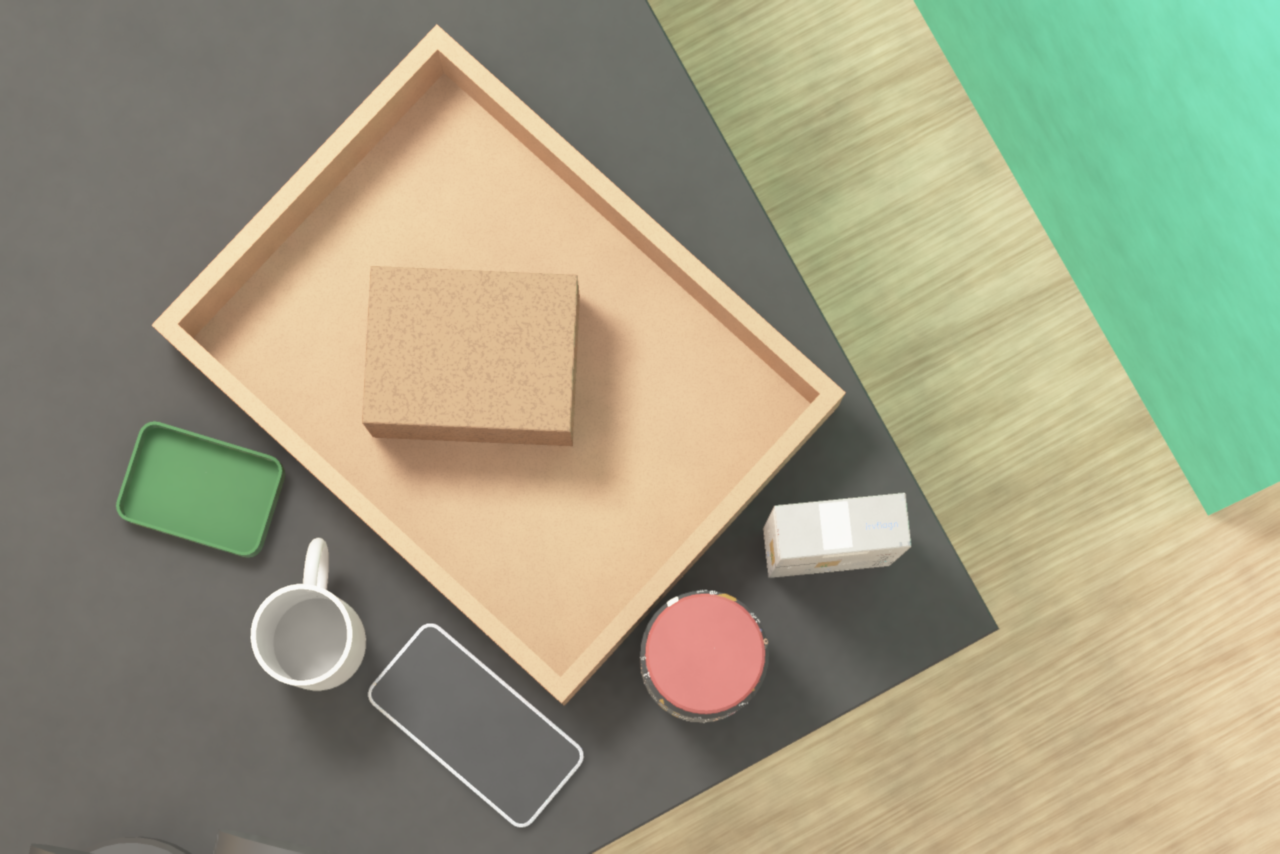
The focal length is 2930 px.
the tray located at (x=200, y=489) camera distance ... 2.16 m.
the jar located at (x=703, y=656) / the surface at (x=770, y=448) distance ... 0.17 m.
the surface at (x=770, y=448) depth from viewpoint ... 2.09 m.
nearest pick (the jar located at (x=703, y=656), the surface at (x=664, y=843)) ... The jar located at (x=703, y=656).
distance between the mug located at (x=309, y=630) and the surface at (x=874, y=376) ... 0.92 m.
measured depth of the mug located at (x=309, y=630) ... 2.15 m.
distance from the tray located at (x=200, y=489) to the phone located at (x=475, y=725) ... 0.27 m.
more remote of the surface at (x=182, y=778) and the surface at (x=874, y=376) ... The surface at (x=874, y=376).
